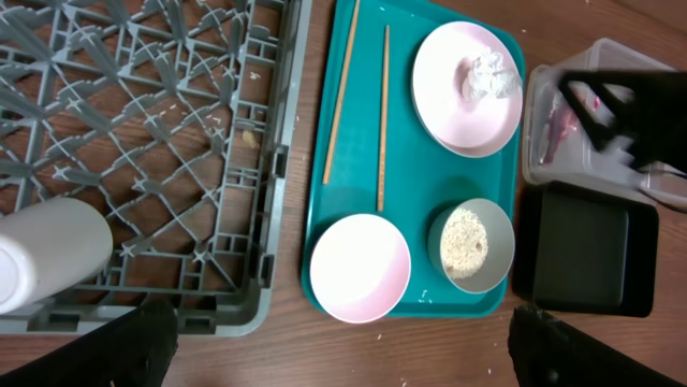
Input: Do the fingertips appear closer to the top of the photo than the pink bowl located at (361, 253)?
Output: No.
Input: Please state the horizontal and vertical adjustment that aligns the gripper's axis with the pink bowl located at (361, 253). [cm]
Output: You'd move 2.0 centimetres right and 17.2 centimetres down.
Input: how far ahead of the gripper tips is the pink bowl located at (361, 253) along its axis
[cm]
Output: 27.0 centimetres forward.
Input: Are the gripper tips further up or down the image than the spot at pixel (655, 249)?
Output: In the image, the gripper tips appear further down.
